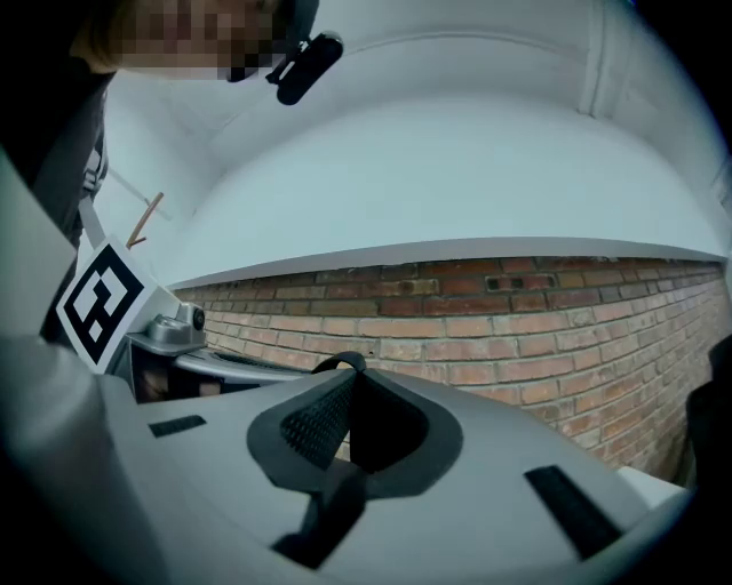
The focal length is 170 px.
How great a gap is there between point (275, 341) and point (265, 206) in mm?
617

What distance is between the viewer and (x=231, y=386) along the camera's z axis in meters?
0.079

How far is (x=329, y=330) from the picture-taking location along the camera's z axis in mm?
520

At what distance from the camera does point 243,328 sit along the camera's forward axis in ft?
2.152

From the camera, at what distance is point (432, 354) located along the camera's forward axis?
1.316ft

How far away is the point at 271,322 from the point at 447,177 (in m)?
0.777

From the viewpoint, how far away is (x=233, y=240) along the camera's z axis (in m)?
0.710

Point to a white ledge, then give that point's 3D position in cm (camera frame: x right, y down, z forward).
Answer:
(458,253), at (24.2, -8.7, 40.0)

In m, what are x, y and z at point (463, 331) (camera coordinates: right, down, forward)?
(0.259, 0.114, 0.397)

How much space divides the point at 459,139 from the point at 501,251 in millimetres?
495

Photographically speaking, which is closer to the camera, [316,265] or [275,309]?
[316,265]

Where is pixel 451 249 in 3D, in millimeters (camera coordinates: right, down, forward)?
(219, -93, 392)

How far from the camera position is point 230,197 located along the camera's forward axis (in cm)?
105.0

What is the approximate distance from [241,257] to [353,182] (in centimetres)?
52.7

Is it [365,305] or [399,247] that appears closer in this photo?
[399,247]

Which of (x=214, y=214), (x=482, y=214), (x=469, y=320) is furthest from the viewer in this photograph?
(x=214, y=214)

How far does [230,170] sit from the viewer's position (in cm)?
157.8

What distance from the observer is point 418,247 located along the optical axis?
401mm
